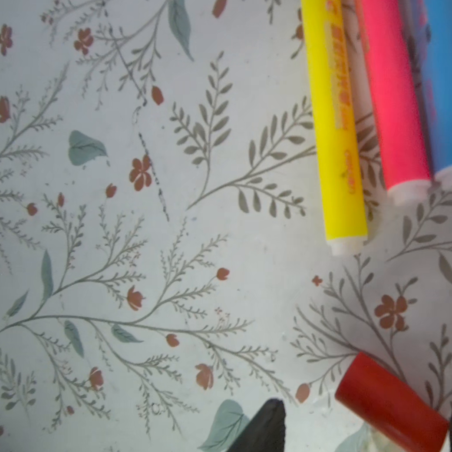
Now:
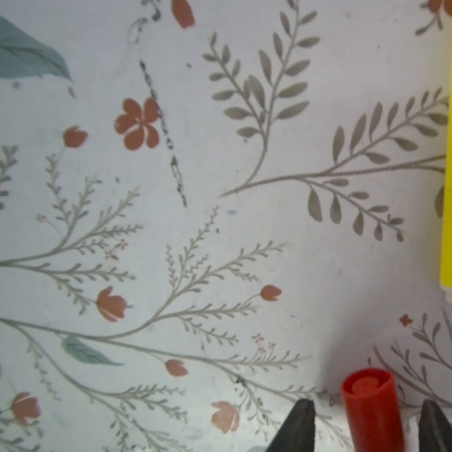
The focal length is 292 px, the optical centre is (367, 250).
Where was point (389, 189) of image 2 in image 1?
[289, 177]
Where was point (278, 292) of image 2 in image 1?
[227, 272]
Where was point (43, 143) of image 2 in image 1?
[97, 198]
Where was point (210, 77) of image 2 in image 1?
[174, 131]
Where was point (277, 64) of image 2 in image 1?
[210, 110]
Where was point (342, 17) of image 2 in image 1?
[243, 64]
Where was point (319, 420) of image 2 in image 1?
[266, 374]
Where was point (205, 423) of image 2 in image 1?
[192, 383]
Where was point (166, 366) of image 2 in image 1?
[167, 339]
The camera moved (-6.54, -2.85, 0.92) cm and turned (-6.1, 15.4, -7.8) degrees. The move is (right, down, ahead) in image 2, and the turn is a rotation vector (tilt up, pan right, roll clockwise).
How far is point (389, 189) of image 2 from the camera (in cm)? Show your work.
Same point in image 1: (289, 177)
Lens distortion: small
Corrected for the turn = (289, 177) rotated by (6.1, -15.4, 7.8) degrees = (207, 115)
Parallax in x = 207 - 389 = -182 px
Pixels from centre = 207 - 367 = -160 px
Depth = (focal length * move right - pixels from centre * move ahead) / parallax = (292 * (-6.54) - (-160) * 0.92) / (-182) = (-1909.68 - (-147.2)) / (-182) = -1762.48 / (-182) = 9.7 cm
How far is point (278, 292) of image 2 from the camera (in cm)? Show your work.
Same point in image 1: (227, 272)
Lens distortion: small
Corrected for the turn = (227, 272) rotated by (6.1, -15.4, 7.8) degrees = (113, 213)
Parallax in x = 113 - 278 = -165 px
Pixels from centre = 113 - 367 = -254 px
Depth = (focal length * move right - pixels from centre * move ahead) / parallax = (292 * (-6.54) - (-254) * 0.92) / (-165) = (-1909.68 - (-233.68)) / (-165) = -1676 / (-165) = 10.2 cm
